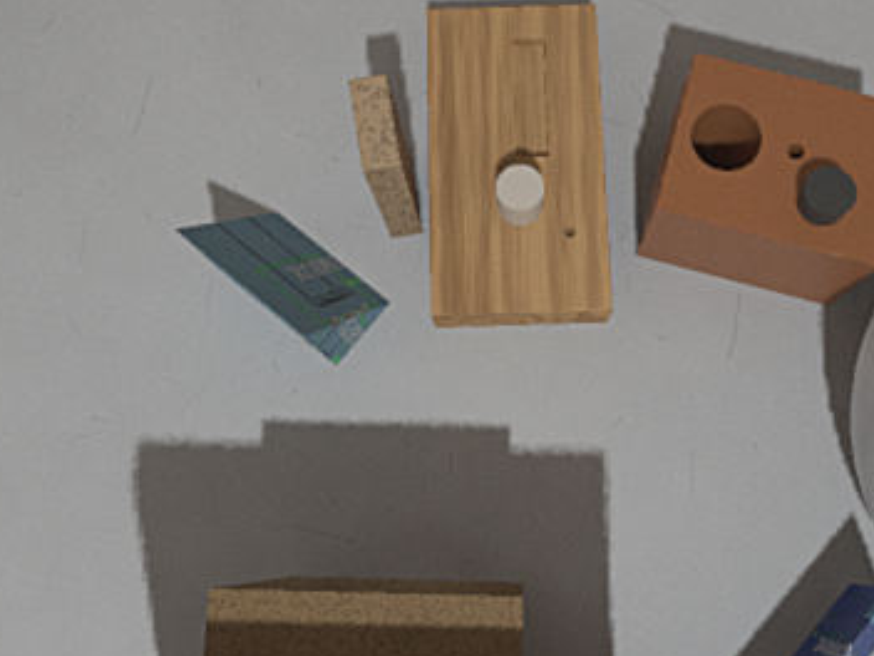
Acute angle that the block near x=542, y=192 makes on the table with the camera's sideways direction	89 deg
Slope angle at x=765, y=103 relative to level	0 deg
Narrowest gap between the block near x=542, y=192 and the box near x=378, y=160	0.2 inches
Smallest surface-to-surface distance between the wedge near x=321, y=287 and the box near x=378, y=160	0.8 inches
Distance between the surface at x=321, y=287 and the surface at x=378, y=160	2.7 inches
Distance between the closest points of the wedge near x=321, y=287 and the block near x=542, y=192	0.7 inches
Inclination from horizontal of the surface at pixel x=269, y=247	61 deg
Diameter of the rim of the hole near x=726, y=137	1.0 inches
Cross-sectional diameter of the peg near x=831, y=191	0.7 inches
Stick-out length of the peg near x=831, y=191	0.4 inches
